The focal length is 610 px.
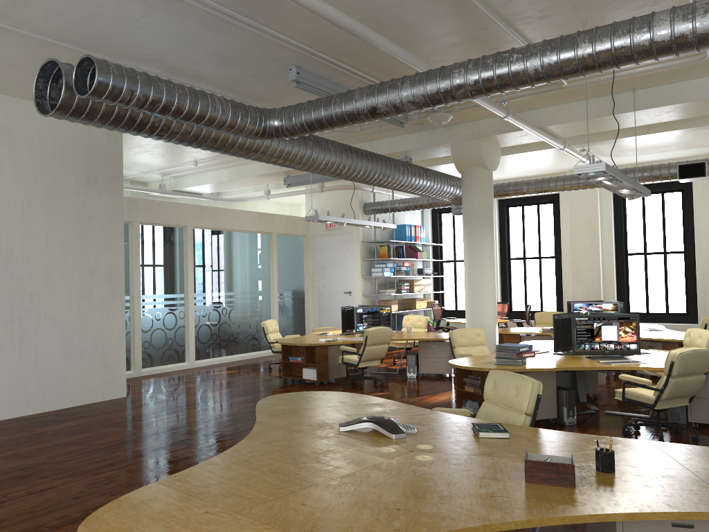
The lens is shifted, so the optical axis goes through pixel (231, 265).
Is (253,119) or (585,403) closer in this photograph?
(253,119)

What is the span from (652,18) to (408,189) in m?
6.23

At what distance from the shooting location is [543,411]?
24.3 ft

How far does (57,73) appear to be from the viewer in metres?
5.78

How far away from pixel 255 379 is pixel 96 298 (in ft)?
11.6

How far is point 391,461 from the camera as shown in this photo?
3.53 metres

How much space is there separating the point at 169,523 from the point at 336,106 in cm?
464

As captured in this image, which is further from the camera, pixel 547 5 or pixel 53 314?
pixel 53 314

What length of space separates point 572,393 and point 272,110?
4.96 meters

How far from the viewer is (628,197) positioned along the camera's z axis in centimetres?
857

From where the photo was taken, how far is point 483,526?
2598 millimetres

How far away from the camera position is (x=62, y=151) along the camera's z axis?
9.12 metres

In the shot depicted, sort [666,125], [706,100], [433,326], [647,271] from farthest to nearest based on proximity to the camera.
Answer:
[433,326] → [647,271] → [666,125] → [706,100]

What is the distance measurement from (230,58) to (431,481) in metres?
5.52

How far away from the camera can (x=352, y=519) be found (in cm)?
269

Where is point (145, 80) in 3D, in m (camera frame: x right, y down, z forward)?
(-0.76, -1.64, 5.45)

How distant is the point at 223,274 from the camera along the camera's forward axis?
14.0 metres

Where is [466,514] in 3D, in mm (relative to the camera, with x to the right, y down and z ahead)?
(1038, 1099, 2719)

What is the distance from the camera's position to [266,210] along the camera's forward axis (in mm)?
19765

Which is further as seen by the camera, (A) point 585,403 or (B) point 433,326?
(B) point 433,326

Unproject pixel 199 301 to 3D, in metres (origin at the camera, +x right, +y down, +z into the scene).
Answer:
(-0.70, 0.78, 13.42)

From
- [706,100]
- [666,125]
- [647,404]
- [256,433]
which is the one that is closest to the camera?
[256,433]

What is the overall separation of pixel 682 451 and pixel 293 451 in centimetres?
228
